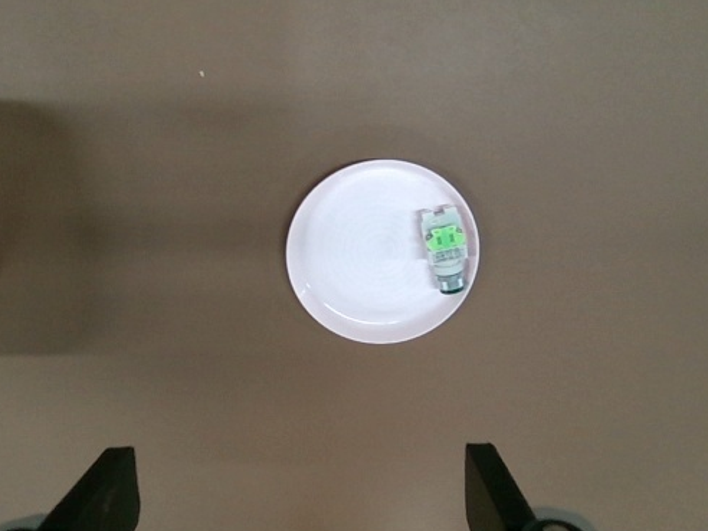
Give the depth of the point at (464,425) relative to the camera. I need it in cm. Around 61.4 cm
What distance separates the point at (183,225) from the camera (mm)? Around 536 mm
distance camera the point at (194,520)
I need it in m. Around 0.644 m
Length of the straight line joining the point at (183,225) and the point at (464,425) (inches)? Around 14.4 in
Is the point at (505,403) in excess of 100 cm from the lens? No
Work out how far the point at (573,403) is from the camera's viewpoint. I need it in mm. Around 610 mm
